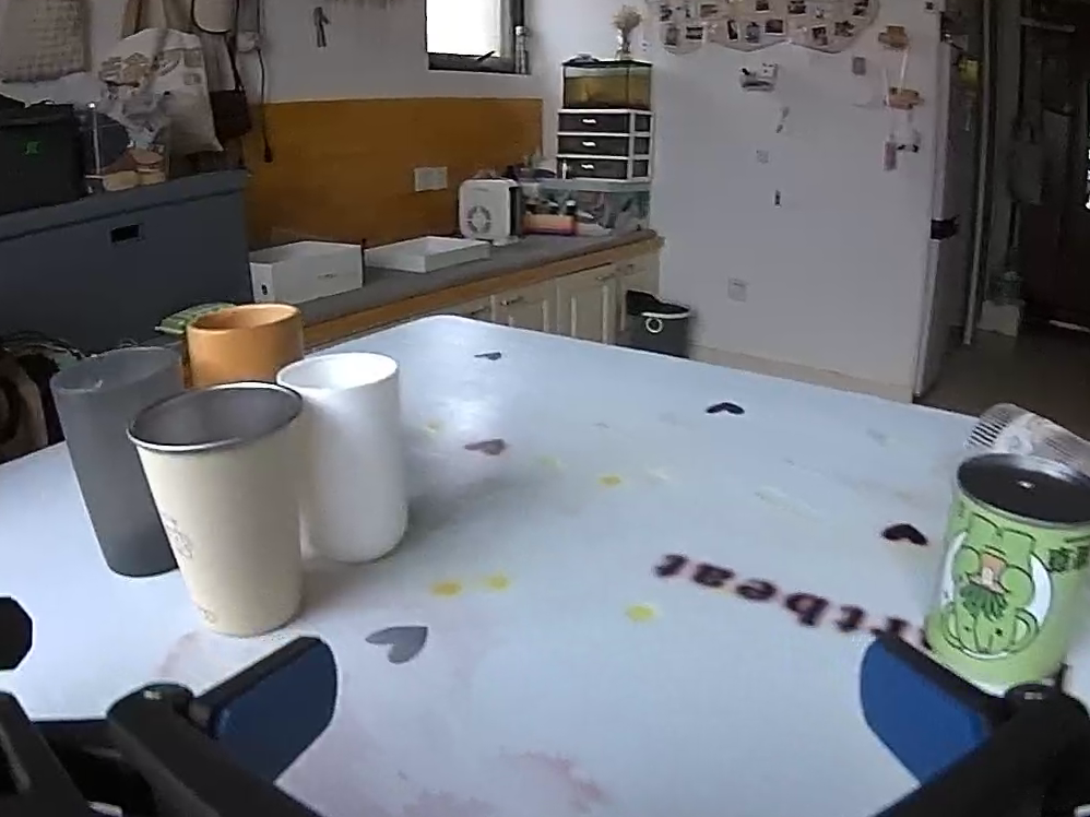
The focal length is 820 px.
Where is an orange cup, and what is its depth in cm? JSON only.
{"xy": [244, 339], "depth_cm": 41.2}
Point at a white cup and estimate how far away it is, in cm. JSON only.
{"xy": [347, 454], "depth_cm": 38.6}
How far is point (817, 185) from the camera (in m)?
2.75
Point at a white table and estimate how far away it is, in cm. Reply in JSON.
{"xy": [643, 721], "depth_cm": 30.9}
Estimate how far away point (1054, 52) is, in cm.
358.2
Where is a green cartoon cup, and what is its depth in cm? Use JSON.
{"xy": [1013, 576], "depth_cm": 30.1}
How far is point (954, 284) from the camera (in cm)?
307.0
